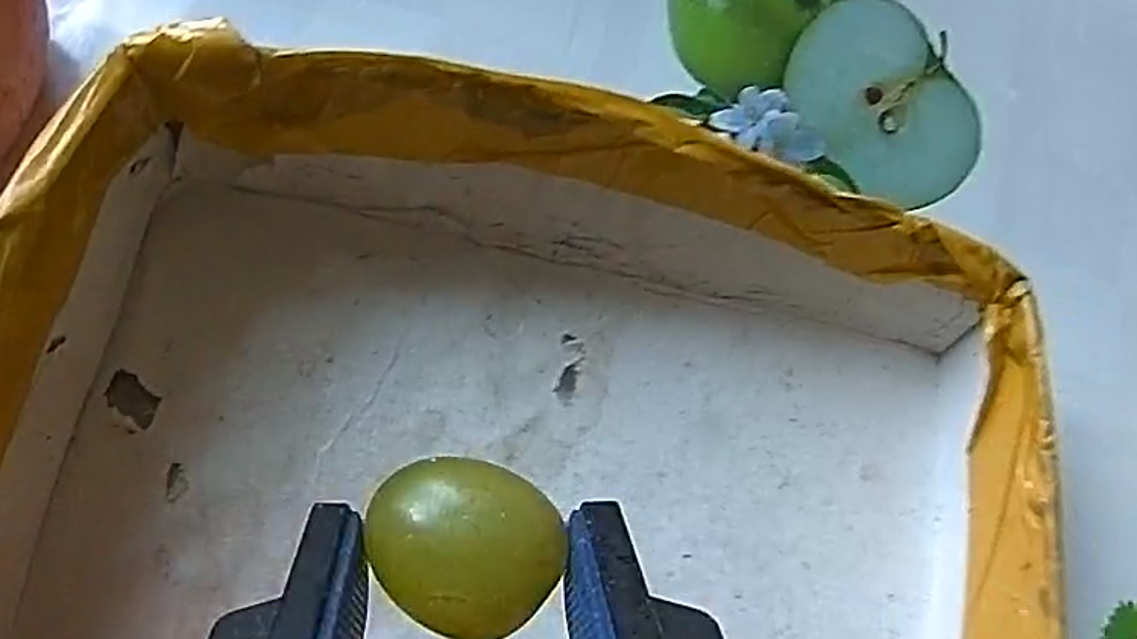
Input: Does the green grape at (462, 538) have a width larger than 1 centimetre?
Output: yes
